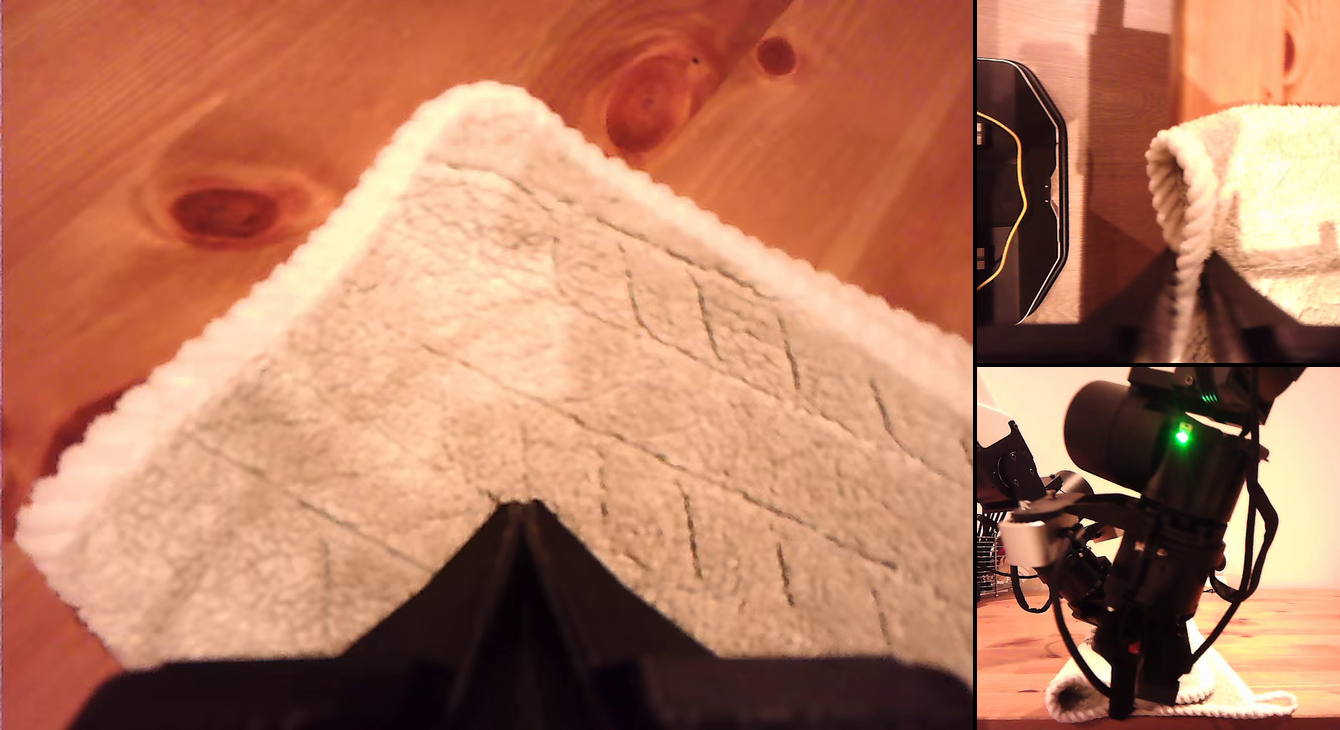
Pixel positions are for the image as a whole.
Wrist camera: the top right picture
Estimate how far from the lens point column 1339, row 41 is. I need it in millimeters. Its depth is about 145 mm.
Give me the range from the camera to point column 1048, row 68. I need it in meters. That's 0.848 m.
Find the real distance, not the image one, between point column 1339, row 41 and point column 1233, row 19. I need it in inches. That's roughly 2.0 in.
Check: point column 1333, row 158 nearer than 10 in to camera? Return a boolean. True
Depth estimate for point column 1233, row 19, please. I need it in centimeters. Around 13.5 cm.
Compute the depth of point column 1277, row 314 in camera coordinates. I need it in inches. 3.2 in or so.
